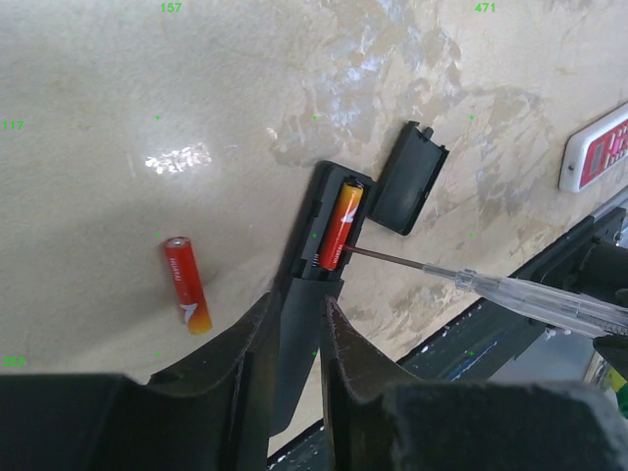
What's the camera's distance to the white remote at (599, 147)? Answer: About 13.2 inches.
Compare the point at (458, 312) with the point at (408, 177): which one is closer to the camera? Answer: The point at (408, 177).
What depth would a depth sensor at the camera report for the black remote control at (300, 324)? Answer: About 7.7 inches.
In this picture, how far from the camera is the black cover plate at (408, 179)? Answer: About 8.4 inches.
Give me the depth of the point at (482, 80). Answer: About 9.1 inches.
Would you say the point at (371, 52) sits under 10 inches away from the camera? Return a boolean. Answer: True
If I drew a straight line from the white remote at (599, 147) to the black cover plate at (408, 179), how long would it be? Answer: About 9.4 inches.
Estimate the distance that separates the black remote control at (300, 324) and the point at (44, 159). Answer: About 5.0 inches.
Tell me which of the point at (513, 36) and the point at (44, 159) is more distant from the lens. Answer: The point at (513, 36).
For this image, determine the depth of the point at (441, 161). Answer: About 8.8 inches.
